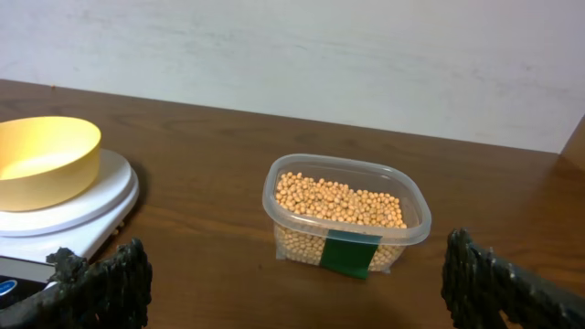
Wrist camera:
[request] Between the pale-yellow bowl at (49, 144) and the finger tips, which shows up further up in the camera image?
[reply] the pale-yellow bowl at (49, 144)
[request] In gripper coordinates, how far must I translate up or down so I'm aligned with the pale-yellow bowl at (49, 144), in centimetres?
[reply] down 4.5
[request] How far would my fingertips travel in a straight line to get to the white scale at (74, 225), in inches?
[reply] 10.5
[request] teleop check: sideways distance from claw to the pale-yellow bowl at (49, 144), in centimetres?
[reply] left 26.5
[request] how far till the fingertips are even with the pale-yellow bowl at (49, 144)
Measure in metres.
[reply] 0.228
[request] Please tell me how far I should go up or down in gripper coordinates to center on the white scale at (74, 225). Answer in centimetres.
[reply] down 9.4
